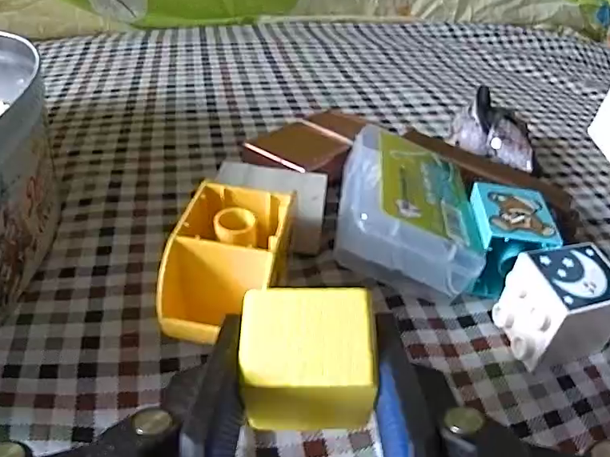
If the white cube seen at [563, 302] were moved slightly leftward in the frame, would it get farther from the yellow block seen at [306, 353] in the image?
no
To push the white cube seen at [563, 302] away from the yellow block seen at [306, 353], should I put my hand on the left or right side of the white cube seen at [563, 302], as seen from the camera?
left
